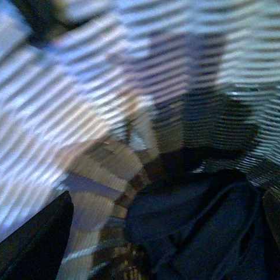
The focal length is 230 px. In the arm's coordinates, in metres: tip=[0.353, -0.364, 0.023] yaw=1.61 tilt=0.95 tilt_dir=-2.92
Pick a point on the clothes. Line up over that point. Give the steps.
Clothes: at (207, 227)
Where the gripper would land: (189, 226)
Error right in the picture: about 0.024 m
Error up in the picture: about -0.001 m
Picture right, in the arm's axes = (cos(yaw), sin(yaw)) = (cos(1.61), sin(1.61)) = (-0.039, 0.999)
Picture up, in the arm's axes = (-sin(yaw), cos(yaw)) = (-0.999, -0.039)
Move = error right * picture right + error up * picture up = 0.024 * (-0.039, 0.999) + (-0.001) * (-0.999, -0.039) = (0.000, 0.024) m
New position = tip + move = (0.353, -0.364) + (0.000, 0.024) = (0.353, -0.340) m
Length of the move = sqrt(0.000^2 + 0.024^2) = 0.024 m
Lined up already (within 0.02 m)? 0.024 >= 0.02, so no
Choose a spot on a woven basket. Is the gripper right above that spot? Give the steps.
Woven basket: at (44, 104)
Where the gripper would land: (189, 226)
Error right in the picture: about -0.069 m
Error up in the picture: about 0.055 m
Picture right, in the arm's axes = (cos(yaw), sin(yaw)) = (cos(1.61), sin(1.61)) = (-0.039, 0.999)
Picture up, in the arm's axes = (-sin(yaw), cos(yaw)) = (-0.999, -0.039)
Move = error right * picture right + error up * picture up = -0.069 * (-0.039, 0.999) + 0.055 * (-0.999, -0.039) = (-0.052, -0.071) m
New position = tip + move = (0.353, -0.364) + (-0.052, -0.071) = (0.301, -0.435) m
Length of the move = sqrt((-0.052)^2 + (-0.071)^2) = 0.088 m
Lined up (within 0.02 m)? 0.088 >= 0.02, so no
